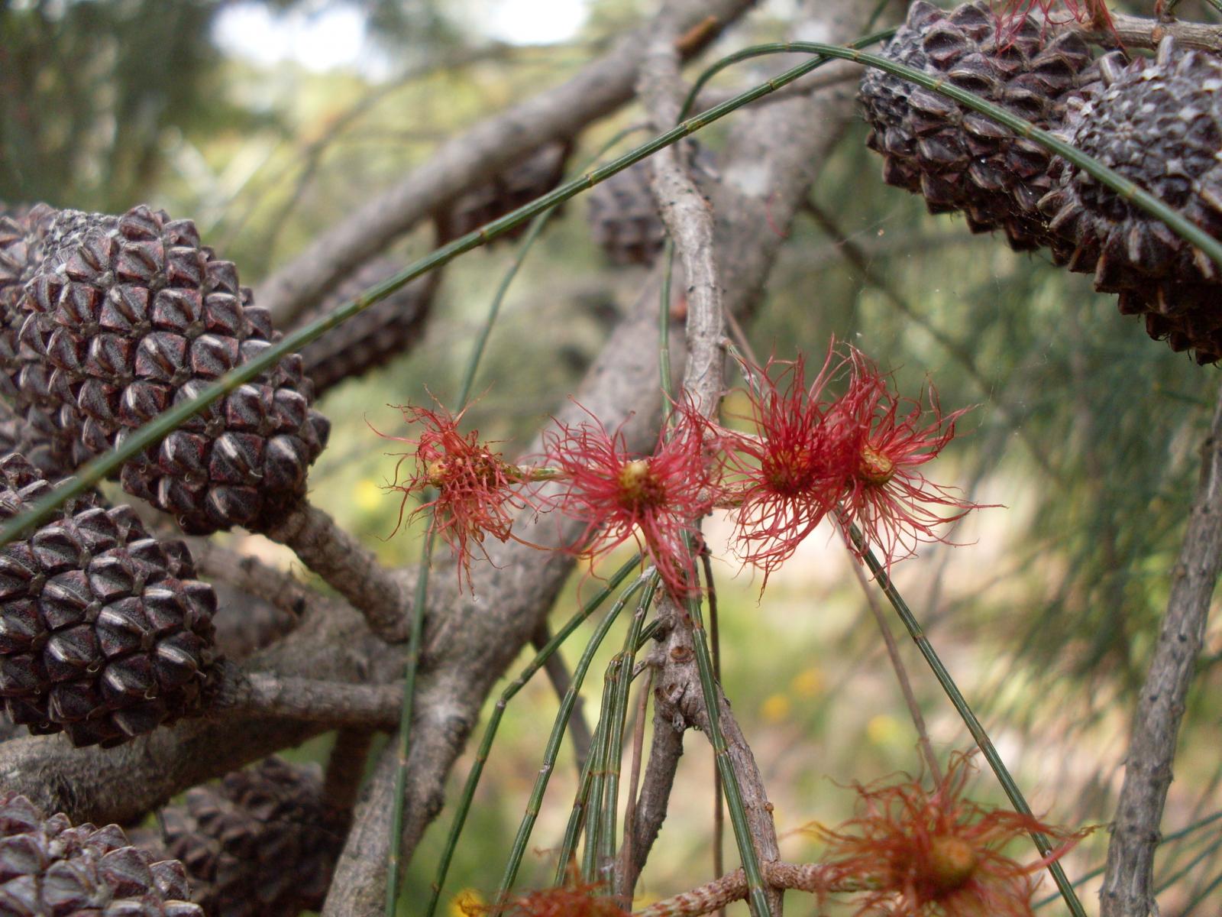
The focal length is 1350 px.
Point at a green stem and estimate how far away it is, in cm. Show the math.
Location: (557, 737)
Edges: (496, 900), (651, 568)
Size in the image = √((651 - 496)² + (900 - 568)²) = 366 px
Actual size ≈ 2.7 cm
Distance from the camera = focal length · actual size / size in the image = 1350 · 2.7 / 366 = 10.0 cm
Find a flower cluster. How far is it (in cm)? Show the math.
Location: (686, 474)
Edges: (402, 489), (950, 440)
Size in the image = √((950 - 402)² + (489 - 440)²) = 550 px
Actual size ≈ 4.4 cm
Distance from the camera = focal length · actual size / size in the image = 1350 · 4.4 / 550 = 10.8 cm
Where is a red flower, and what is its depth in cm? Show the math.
Location: (785, 462)
Edges: (765, 584), (800, 358)
Size in the image = √((800 - 765)² + (584 - 358)²) = 229 px
Actual size ≈ 1.8 cm
Distance from the camera = focal length · actual size / size in the image = 1350 · 1.8 / 229 = 10.6 cm
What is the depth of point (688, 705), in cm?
10.0
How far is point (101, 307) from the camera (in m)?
0.110
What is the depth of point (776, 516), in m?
0.110
